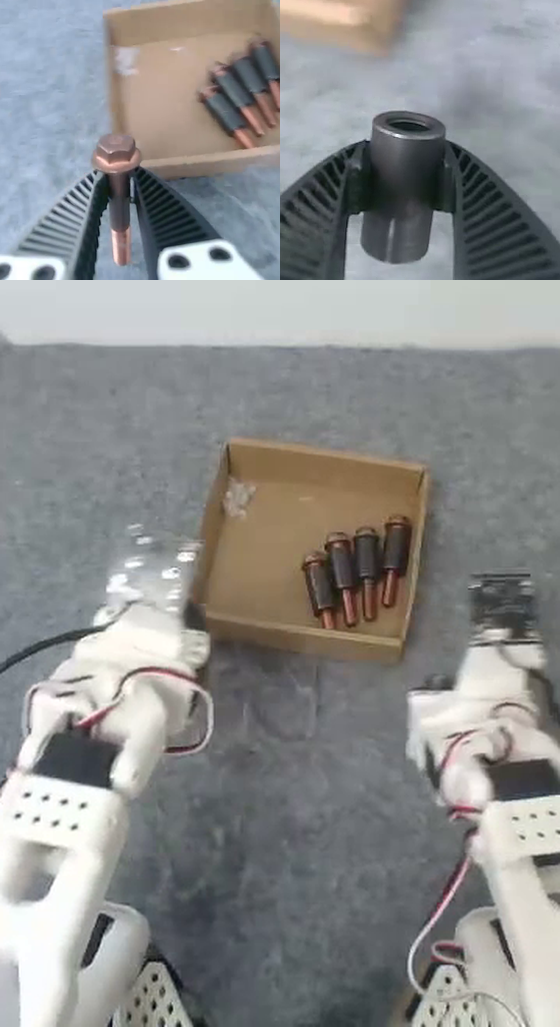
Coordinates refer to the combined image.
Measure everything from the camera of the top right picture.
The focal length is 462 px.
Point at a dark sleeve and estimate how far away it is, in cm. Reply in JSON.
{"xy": [406, 143], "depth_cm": 11.4}
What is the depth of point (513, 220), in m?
0.10
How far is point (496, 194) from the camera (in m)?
0.11
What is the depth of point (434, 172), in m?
0.12
